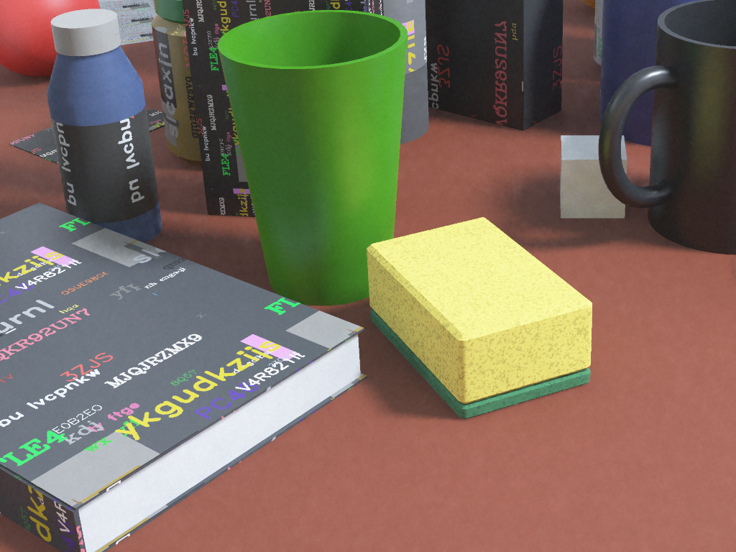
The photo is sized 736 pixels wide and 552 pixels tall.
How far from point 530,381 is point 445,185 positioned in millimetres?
206

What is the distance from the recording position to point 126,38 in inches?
155.86

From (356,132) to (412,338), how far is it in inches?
3.42

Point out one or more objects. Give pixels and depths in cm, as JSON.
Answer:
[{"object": "bottle", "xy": [102, 127], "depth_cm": 60.7}, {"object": "block", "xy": [586, 180], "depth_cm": 63.1}]

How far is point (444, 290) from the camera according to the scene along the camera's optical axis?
19.95 inches

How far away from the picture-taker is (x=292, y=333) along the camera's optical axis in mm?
510

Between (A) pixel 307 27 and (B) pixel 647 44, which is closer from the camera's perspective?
(A) pixel 307 27

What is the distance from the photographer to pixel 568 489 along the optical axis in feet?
1.48

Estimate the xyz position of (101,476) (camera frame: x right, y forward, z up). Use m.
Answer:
(-0.087, 0.434, -0.066)

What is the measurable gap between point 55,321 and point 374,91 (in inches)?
6.20

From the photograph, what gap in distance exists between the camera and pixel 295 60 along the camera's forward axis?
58.7cm

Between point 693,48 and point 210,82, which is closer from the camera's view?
point 693,48

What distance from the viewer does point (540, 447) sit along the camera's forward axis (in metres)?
0.47

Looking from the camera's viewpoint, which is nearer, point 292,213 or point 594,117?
point 292,213

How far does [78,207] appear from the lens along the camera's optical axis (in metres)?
0.63

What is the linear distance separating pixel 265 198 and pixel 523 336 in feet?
0.44

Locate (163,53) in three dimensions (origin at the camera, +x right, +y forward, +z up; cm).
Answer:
(-10.8, 69.7, 11.7)

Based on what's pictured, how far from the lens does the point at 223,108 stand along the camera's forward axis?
63.6 centimetres
